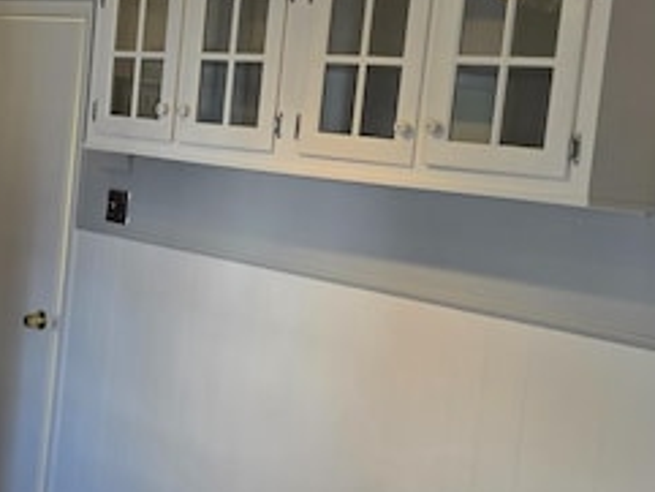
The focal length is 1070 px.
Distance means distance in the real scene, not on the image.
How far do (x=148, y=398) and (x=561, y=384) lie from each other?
1476 mm

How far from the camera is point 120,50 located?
10.7ft

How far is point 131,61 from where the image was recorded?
10.5ft

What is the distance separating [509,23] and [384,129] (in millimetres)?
394

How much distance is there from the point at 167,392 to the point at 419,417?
3.20 feet

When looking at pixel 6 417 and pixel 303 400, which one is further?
pixel 6 417

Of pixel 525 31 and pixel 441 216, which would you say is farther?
pixel 441 216

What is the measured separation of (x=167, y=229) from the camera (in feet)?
11.4

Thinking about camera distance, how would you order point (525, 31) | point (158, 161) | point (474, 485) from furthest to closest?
point (158, 161)
point (474, 485)
point (525, 31)

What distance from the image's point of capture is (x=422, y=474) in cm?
280

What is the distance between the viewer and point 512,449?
103 inches

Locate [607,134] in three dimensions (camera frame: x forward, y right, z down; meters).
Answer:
(2.21, 0.56, -0.23)

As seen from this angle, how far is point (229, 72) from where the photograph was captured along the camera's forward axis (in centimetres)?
291

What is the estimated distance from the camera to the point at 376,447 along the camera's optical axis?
114 inches

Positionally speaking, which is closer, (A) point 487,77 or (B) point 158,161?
(A) point 487,77

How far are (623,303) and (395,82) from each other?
0.72 m

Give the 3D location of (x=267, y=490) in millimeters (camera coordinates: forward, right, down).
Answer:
(3163, -179, 714)

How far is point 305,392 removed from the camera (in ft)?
10.0

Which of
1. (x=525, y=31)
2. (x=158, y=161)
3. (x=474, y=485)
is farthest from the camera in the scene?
(x=158, y=161)

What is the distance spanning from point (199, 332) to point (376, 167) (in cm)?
104

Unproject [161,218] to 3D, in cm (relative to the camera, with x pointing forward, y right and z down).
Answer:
(349, -55, -9)

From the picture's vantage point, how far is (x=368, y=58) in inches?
101

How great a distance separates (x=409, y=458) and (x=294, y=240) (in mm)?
711
